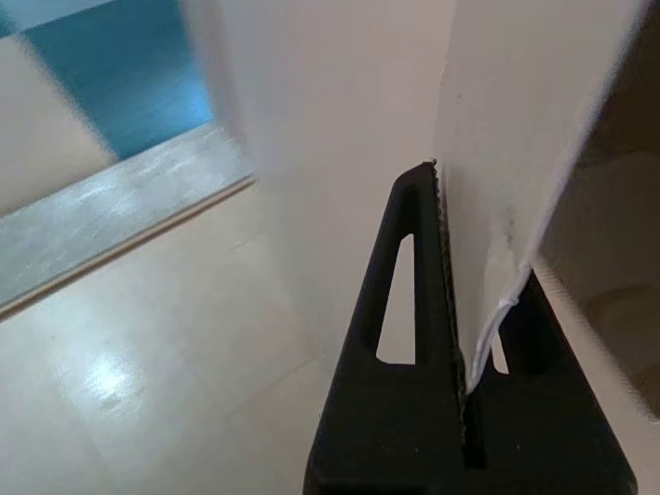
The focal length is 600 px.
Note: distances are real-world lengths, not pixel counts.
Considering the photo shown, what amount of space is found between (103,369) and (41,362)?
0.12 meters

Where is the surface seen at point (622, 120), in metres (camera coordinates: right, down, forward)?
(0.072, -0.032, 0.142)

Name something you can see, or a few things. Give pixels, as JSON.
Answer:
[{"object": "sign", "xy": [502, 161]}]

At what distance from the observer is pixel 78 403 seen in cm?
113.1

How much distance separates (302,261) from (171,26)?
4.130 feet

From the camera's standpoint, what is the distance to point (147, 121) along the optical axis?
5.322 feet

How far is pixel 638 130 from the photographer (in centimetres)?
13.8

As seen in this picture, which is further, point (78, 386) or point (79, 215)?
point (79, 215)

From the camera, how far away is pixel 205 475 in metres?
1.03

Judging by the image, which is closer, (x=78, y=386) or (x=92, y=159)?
(x=78, y=386)

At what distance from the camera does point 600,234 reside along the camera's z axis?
0.16 metres

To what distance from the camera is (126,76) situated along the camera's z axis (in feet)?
5.80

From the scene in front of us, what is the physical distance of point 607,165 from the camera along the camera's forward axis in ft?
0.50

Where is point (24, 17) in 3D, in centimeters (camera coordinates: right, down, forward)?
(-100.2, -76.2, 202.9)

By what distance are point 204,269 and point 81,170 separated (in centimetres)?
46.5

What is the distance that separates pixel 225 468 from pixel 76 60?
1352mm

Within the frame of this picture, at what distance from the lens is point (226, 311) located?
1229mm

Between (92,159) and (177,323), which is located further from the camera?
(92,159)
